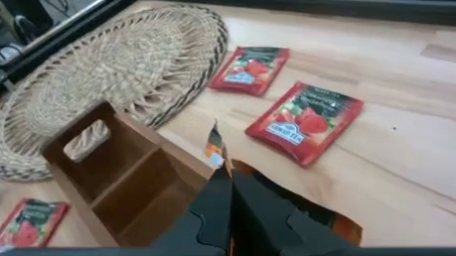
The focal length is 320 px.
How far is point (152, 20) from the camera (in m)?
0.548
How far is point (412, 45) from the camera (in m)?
0.287
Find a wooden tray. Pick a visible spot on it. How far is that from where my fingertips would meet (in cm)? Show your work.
Where the fingertips would meet: pixel (230, 180), depth ~ 10.9 cm
Wooden tray: pixel (132, 186), depth ~ 22.9 cm
Ahead = object depth - fingertip depth = 22.9 - 10.9 = 12.0 cm
Right of the fingertips ~ -5.8 cm
Down from the fingertips ~ 2.4 cm
Straight-line distance = sqrt(ahead**2 + right**2 + down**2) = sqrt(12.0**2 + (-5.8)**2 + 2.4**2) = 13.5 cm
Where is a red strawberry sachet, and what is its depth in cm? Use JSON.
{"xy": [29, 226], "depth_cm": 28.7}
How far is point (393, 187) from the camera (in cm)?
20.2
